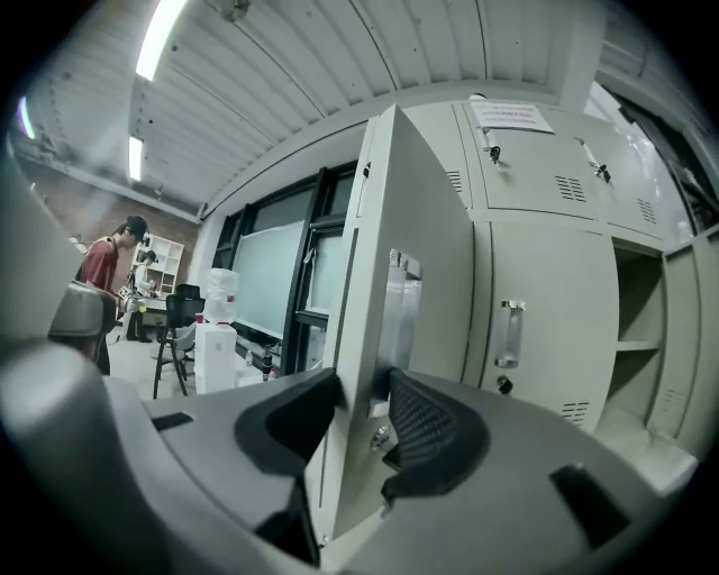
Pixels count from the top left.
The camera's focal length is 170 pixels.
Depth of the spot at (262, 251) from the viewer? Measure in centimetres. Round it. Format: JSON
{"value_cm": 199}
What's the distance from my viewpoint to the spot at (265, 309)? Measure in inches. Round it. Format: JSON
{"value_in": 69}
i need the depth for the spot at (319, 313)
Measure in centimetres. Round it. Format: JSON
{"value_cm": 132}
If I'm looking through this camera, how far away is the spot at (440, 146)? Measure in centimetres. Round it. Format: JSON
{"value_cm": 33}
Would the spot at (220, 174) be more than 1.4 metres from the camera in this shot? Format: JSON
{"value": true}
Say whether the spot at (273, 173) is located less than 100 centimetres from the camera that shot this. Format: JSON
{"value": false}
